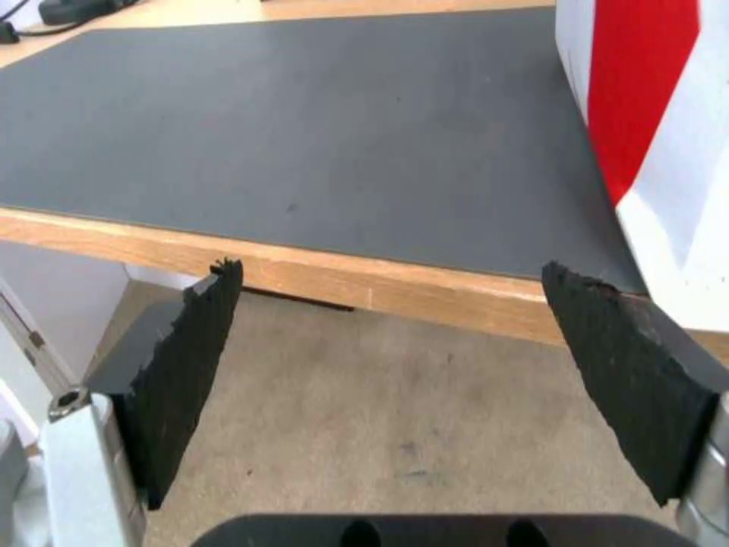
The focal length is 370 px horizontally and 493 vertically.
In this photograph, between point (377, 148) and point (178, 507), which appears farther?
point (178, 507)

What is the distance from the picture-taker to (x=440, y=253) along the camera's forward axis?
0.21 metres

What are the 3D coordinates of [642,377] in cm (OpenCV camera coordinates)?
(6.5, 1.9, 8.6)

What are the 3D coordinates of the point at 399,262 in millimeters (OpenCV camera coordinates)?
(20, -4, 215)

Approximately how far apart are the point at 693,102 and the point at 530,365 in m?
1.00

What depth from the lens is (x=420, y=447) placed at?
0.96 meters

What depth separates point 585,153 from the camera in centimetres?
25.1

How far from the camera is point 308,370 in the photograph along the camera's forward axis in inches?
44.62

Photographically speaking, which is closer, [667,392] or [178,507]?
[667,392]

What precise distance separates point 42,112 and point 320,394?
31.59 inches

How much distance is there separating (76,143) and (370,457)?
0.80 meters

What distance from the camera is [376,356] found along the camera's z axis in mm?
1140

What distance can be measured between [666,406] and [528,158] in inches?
7.88

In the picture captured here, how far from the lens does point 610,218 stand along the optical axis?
0.21 m

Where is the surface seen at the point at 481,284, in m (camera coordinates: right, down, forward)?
(0.062, 0.005, 0.199)

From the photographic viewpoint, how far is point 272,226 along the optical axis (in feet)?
0.82

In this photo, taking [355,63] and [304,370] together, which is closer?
[355,63]

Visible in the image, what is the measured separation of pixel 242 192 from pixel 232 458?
86.5 cm

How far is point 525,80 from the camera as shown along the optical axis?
0.33 m

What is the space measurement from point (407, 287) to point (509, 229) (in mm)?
66

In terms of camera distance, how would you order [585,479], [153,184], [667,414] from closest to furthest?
[667,414], [153,184], [585,479]

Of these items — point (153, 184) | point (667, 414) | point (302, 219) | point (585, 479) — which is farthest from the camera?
point (585, 479)

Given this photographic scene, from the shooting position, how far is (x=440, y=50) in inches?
15.86
